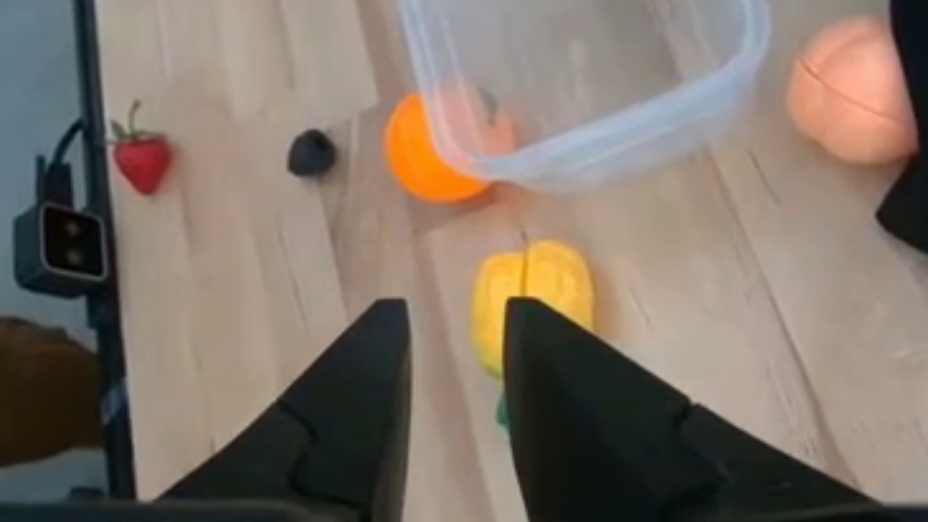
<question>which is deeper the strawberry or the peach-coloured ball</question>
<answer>the strawberry</answer>
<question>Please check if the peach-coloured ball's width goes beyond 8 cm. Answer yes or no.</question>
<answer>no</answer>
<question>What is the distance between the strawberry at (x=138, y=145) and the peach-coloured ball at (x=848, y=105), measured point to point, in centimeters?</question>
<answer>36.9 cm</answer>
